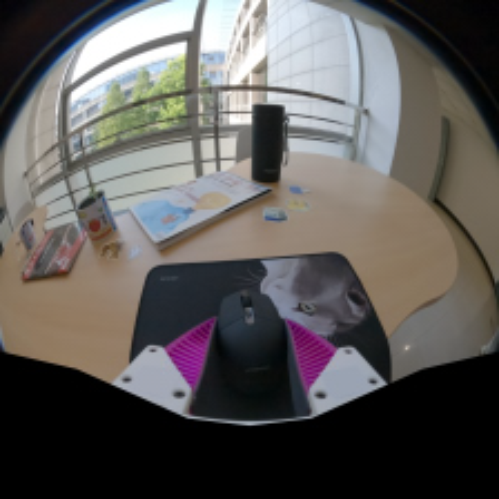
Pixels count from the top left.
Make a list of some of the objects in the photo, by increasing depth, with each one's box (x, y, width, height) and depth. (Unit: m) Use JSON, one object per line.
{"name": "black mouse pad", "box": [129, 254, 263, 163], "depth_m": 0.234}
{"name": "cup", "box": [76, 192, 40, 49], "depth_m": 0.272}
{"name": "small sticker", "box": [127, 245, 16, 16], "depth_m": 0.289}
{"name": "small sticker", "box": [263, 207, 24, 14], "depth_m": 0.381}
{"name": "black cylindrical speaker", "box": [252, 105, 35, 78], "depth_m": 0.391}
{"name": "small sticker", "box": [287, 198, 23, 14], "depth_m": 0.412}

